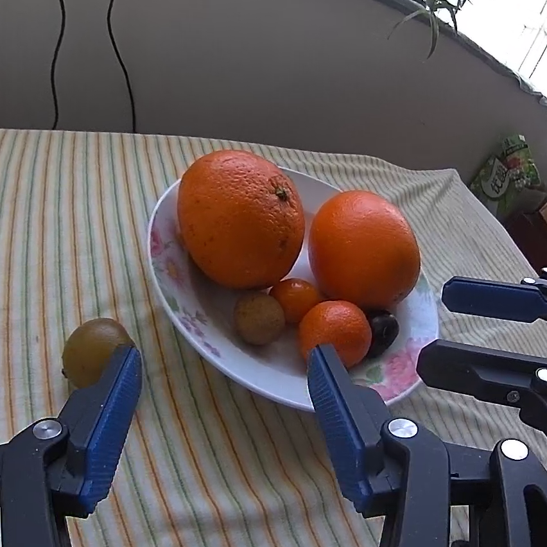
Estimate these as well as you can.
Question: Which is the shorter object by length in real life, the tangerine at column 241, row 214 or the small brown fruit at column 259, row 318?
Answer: The small brown fruit

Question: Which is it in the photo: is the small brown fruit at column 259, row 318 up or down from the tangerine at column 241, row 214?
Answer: Down

